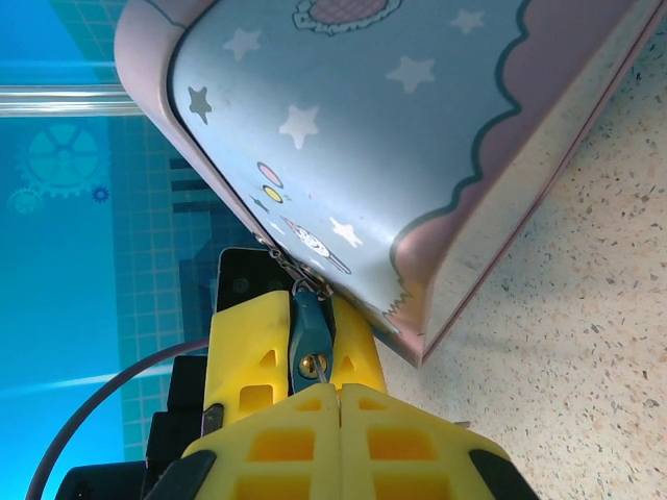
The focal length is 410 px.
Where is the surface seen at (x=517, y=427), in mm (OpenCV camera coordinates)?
(121, 115, 267)

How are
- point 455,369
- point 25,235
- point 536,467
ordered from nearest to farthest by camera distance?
point 536,467
point 455,369
point 25,235

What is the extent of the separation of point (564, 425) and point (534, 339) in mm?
49

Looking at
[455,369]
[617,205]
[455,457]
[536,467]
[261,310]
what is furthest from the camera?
[455,369]

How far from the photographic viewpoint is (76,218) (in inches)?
28.46

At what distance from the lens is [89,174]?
73.7 cm

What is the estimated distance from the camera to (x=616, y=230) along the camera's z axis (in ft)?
0.599

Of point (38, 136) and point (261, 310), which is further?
point (38, 136)

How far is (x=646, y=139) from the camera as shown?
165mm

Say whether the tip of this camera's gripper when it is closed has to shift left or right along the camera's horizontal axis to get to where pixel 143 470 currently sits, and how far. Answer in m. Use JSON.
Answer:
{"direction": "left", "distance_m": 0.103}

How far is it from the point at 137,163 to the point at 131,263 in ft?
0.617

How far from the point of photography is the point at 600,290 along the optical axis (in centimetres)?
19.3

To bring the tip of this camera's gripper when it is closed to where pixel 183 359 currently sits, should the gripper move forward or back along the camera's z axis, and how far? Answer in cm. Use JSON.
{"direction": "forward", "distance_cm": 8.8}

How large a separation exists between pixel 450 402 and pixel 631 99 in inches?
10.84

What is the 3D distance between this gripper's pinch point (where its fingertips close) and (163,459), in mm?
106

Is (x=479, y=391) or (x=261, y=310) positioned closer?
(x=261, y=310)

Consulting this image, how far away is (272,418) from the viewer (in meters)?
0.074

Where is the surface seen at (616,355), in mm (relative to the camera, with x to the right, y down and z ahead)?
(131, 47, 188)

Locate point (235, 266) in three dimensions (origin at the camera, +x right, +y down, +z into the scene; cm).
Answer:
(-5.2, 0.6, 21.3)

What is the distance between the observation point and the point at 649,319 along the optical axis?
170 mm

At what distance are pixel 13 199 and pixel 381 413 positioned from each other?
2.820 feet

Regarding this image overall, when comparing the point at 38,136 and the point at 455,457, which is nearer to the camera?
the point at 455,457

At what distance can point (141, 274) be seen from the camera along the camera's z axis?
731 millimetres

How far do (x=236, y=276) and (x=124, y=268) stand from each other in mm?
610

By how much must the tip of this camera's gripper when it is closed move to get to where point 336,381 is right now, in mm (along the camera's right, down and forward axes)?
(-1, 5, 34)

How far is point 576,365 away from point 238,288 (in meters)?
0.181

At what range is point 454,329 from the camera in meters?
0.342
